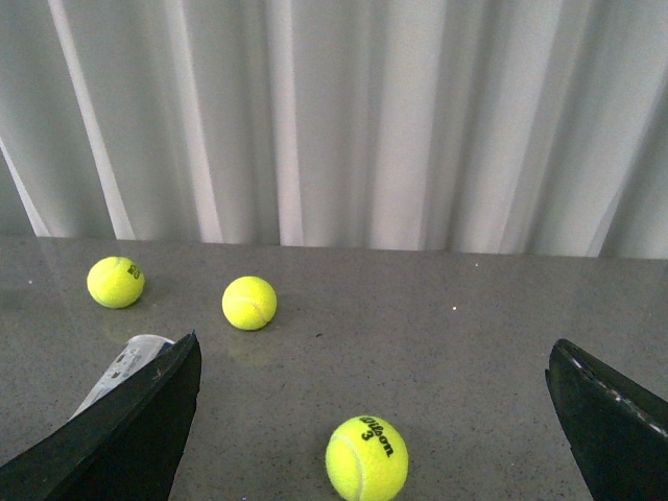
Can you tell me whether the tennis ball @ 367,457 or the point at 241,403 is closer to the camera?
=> tennis ball @ 367,457
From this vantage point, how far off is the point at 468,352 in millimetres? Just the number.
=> 503
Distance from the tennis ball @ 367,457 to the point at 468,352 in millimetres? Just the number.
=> 234
